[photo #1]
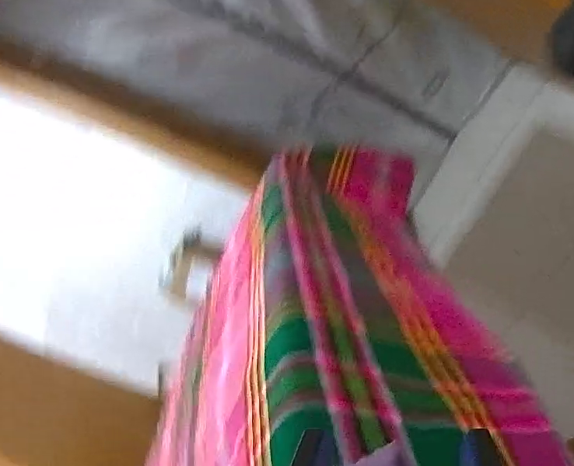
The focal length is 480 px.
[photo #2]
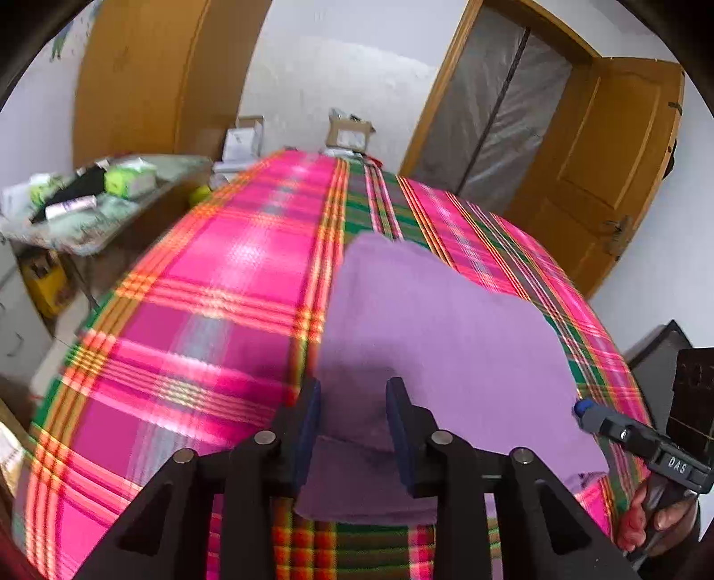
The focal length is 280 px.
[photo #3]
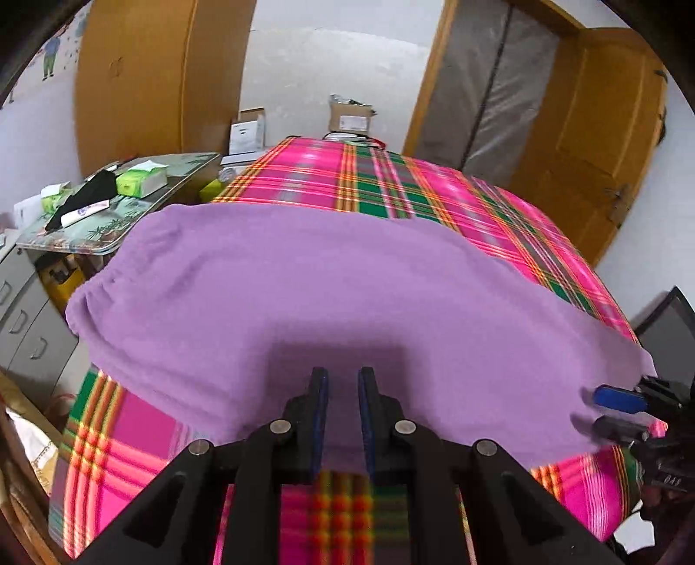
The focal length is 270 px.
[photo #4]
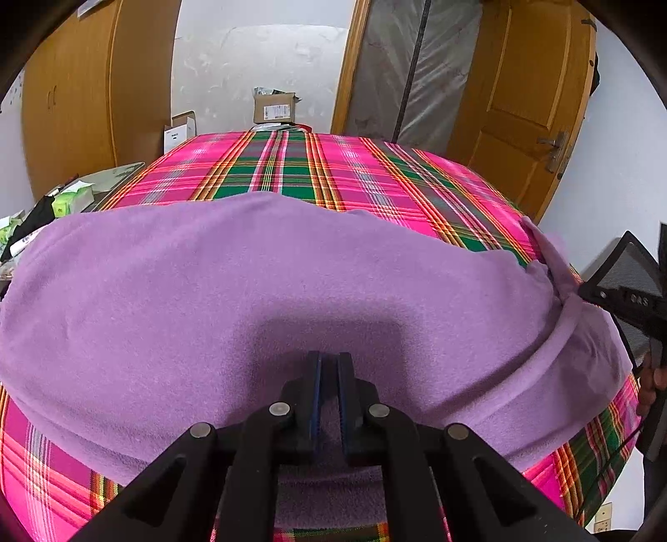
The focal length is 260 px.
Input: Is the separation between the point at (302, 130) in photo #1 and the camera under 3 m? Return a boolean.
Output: True
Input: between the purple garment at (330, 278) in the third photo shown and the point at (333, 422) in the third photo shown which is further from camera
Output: The purple garment at (330, 278) in the third photo shown.
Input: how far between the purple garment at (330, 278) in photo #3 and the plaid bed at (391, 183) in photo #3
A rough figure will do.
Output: Approximately 0.3 m.
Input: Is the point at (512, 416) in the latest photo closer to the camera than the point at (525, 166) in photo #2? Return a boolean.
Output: True
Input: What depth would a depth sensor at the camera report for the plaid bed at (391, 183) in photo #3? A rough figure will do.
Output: Approximately 0.4 m.
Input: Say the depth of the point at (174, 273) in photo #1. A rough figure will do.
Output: Approximately 1.5 m.
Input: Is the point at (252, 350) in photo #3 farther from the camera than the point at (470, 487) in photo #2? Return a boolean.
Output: True
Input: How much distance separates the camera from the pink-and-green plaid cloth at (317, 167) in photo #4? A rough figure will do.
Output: Approximately 0.3 m.
